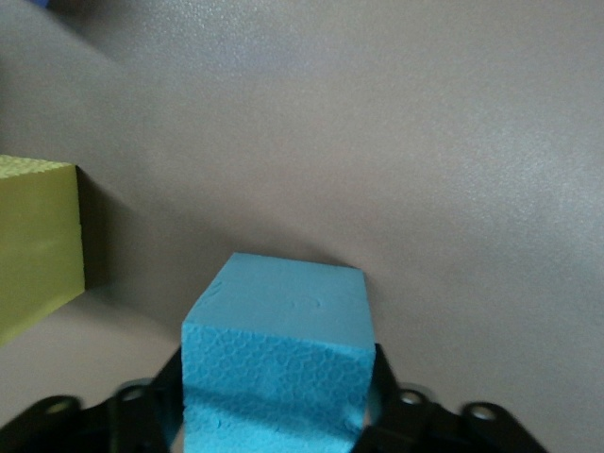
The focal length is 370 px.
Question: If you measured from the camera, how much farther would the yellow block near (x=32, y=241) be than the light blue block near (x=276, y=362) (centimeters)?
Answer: Approx. 3.4 centimeters.

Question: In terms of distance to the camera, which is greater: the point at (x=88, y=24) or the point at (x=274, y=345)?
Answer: The point at (x=88, y=24).

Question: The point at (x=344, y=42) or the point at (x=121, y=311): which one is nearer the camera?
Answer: The point at (x=344, y=42).

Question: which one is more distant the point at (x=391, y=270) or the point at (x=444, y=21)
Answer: The point at (x=391, y=270).

